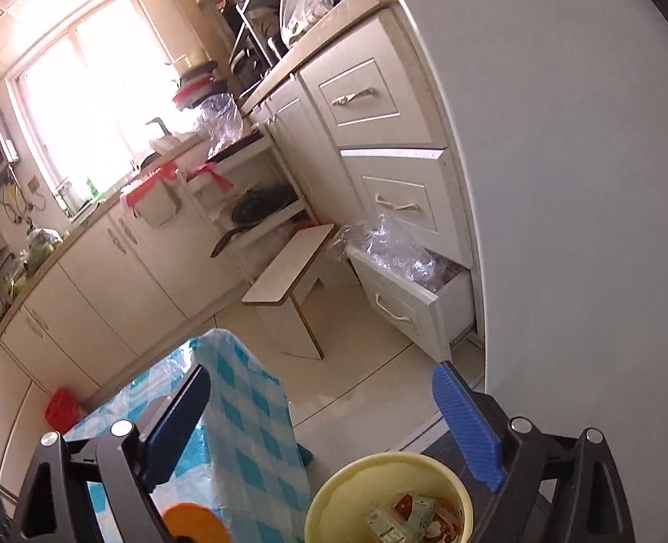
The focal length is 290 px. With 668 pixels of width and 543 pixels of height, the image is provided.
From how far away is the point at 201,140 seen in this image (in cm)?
104.9

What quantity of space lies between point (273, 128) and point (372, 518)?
1084mm

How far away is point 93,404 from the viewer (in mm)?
1137

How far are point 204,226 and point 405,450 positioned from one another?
1.135 metres

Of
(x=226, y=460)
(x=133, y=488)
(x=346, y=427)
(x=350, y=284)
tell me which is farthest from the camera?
(x=350, y=284)

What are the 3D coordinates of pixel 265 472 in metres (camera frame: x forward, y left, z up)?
(0.333, 0.094, -0.282)

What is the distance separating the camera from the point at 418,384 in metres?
0.673

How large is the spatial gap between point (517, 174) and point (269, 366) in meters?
0.937

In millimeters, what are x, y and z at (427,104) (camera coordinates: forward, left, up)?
(343, -131, 231)

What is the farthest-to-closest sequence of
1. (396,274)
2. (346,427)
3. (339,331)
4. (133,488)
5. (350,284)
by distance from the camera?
(350,284)
(339,331)
(346,427)
(396,274)
(133,488)

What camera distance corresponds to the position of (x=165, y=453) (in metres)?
0.063

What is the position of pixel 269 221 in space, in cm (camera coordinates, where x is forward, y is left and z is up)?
(106.2, 23.8, 18.8)

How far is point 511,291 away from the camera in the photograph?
204mm

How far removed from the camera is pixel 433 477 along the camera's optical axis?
30.4 centimetres

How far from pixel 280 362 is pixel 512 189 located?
0.909 meters

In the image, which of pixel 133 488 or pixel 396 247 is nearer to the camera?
pixel 133 488

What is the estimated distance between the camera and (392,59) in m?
0.319

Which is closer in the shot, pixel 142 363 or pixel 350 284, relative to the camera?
pixel 350 284

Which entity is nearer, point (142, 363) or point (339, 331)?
point (339, 331)

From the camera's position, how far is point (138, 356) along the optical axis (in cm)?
123.1

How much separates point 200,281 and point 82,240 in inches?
24.49

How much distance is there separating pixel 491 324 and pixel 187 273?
1.274 metres

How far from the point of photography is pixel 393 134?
0.439 m
